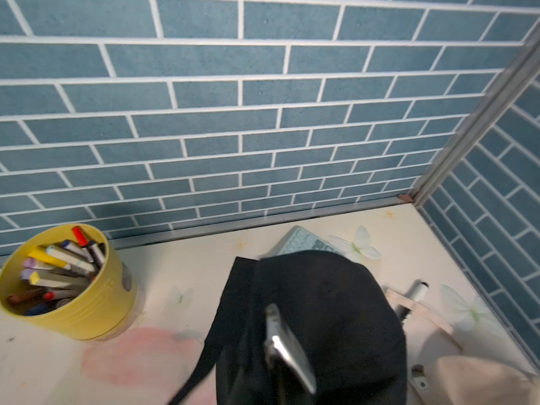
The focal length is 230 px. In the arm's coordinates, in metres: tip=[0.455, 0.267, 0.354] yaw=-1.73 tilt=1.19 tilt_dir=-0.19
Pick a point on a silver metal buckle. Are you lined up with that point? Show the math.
Silver metal buckle: pixel (288, 349)
Going straight down, the gripper lands at: (248, 401)
Error right in the picture ≈ 0.007 m
Error up in the picture ≈ -0.006 m (measured parallel to the ground, though from here the point appears above the landing spot)
Picture right, in the arm's axes = (cos(yaw), sin(yaw)) = (cos(-1.73), sin(-1.73)) = (-0.159, -0.987)
Picture up, in the arm's axes = (-sin(yaw), cos(yaw)) = (0.987, -0.159)
Move = error right × picture right + error up × picture up = 0.007 × (-0.159, -0.987) + (-0.006) × (0.987, -0.159) = (-0.007, -0.006) m
New position = tip + move = (0.455, 0.267) + (-0.007, -0.006) = (0.448, 0.261) m
Length of the move = √((-0.007)² + (-0.006)²) = 0.009 m
Lined up (within 0.02 m)? 0.009 < 0.02, so yes
